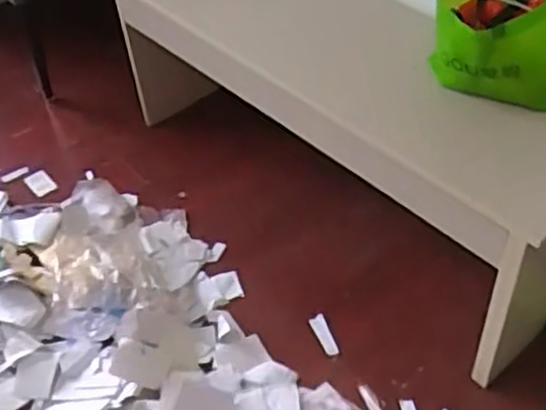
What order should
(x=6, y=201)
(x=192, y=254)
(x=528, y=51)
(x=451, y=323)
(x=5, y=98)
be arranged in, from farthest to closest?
(x=5, y=98) > (x=6, y=201) > (x=192, y=254) > (x=451, y=323) > (x=528, y=51)

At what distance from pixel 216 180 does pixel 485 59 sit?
910 mm

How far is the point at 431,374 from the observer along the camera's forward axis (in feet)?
4.83

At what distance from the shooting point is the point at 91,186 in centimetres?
197.8

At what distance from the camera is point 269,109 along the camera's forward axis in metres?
1.56

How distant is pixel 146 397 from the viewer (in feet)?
4.80

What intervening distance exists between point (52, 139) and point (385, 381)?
1.25m

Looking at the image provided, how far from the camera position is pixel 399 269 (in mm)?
1464

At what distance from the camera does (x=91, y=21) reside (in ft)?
7.44

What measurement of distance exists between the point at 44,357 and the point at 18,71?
123.7 cm

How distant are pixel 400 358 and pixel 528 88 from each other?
0.62 metres

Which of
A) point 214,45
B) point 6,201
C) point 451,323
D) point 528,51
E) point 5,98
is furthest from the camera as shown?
point 5,98

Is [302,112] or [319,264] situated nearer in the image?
[302,112]

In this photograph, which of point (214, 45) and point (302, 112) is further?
point (214, 45)

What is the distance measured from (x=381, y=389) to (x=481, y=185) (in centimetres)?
53.0

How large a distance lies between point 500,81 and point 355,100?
0.948ft

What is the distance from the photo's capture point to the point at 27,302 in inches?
65.22

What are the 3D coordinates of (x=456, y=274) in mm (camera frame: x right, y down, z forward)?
(355, 134, 1355)

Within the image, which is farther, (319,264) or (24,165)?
(24,165)

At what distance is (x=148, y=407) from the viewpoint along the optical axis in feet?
4.78

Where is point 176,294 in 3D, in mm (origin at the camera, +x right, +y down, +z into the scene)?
(-225, 209, 1666)

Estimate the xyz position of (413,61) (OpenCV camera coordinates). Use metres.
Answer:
(0.281, -0.287, 1.394)

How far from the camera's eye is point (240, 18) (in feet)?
5.37
